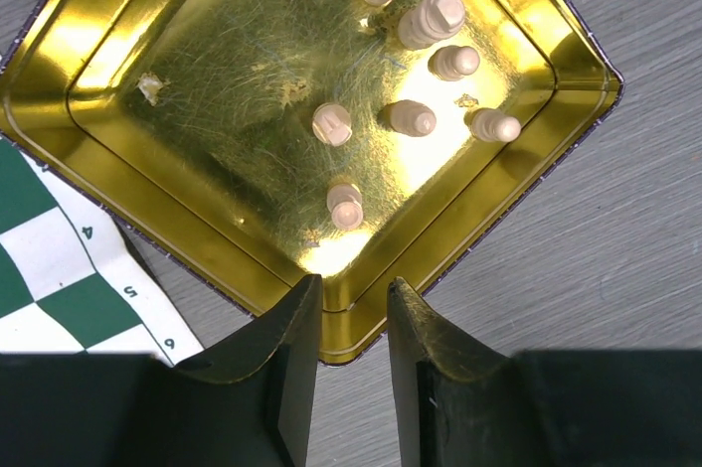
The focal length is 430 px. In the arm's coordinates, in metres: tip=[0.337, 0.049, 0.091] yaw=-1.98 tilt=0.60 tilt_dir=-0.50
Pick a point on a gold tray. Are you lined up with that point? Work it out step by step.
Gold tray: at (197, 156)
Spot straight below the gripper: (344, 227)
Offset right in the picture ~ -0.070 m
Offset up in the picture ~ 0.037 m
Picture right, in the arm's axes = (cos(yaw), sin(yaw)) = (cos(-1.98), sin(-1.98)) = (-0.398, -0.917)
Picture up, in the arm's axes = (-sin(yaw), cos(yaw)) = (0.917, -0.398)
Move = offset right * picture right + offset up * picture up = -0.070 * (-0.398, -0.917) + 0.037 * (0.917, -0.398) = (0.062, 0.049) m
Target = tip + move = (0.337, 0.049) + (0.062, 0.049) = (0.399, 0.098) m
Length of the move = sqrt(0.062**2 + 0.049**2) = 0.079 m
Lined up (within 0.02 m)? 0.079 >= 0.02, so no
